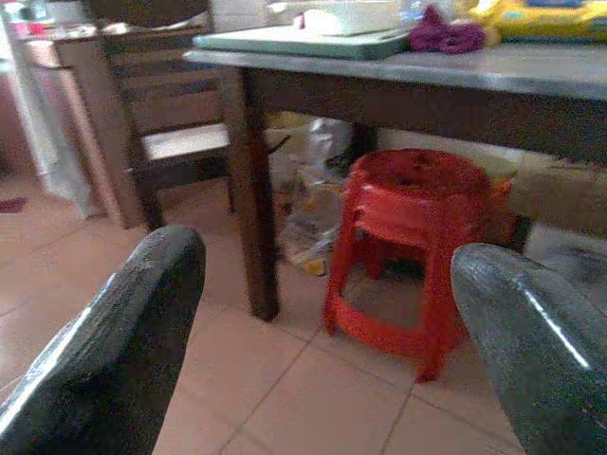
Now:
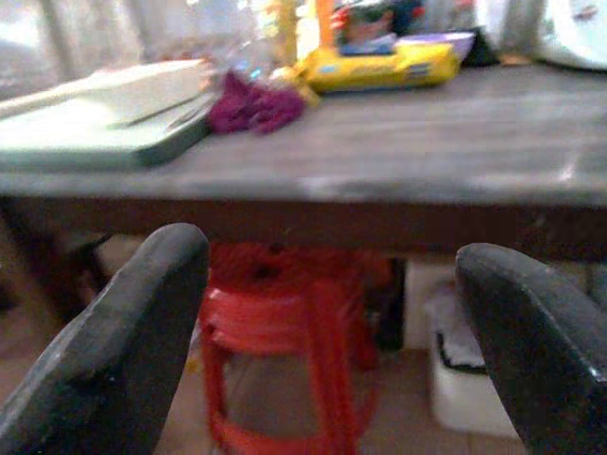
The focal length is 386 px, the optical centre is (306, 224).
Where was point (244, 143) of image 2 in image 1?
[434, 56]
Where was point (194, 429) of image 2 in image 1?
[310, 311]
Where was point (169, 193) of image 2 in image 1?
[380, 75]
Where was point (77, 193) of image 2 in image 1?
[315, 70]
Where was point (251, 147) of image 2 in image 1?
[441, 58]
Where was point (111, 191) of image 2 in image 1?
[340, 70]
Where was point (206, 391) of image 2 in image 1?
[332, 275]
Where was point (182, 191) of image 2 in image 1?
[390, 75]
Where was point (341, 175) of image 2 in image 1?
[513, 74]
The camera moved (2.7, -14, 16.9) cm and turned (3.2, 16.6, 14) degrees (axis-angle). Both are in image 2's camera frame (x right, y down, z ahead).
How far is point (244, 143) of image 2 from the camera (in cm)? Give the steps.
Match in image 1: (434, 56)
Lens distortion: small
Corrected for the turn = (434, 56) rotated by (-3.2, -16.6, -14) degrees = (279, 75)
Shift in y = 75 - 143 = -68 px
Pixels from centre = 75 - 224 = -149 px
Depth = (focal length × move down - pixels from centre × move ahead) / shift = (386 × (-14) - (-149) × 16.9) / (-68) = (-5404 - (-2518.1)) / (-68) = -2885.9 / (-68) = 42.4 cm
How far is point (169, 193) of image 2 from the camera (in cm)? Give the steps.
Match in image 1: (380, 75)
Lens distortion: small
Corrected for the turn = (380, 75) rotated by (-3.2, -16.6, -14) degrees = (233, 100)
Shift in y = 100 - 193 = -93 px
Pixels from centre = 100 - 224 = -124 px
Depth = (focal length × move down - pixels from centre × move ahead) / shift = (386 × (-14) - (-124) × 16.9) / (-93) = (-5404 - (-2095.6)) / (-93) = -3308.4 / (-93) = 35.6 cm
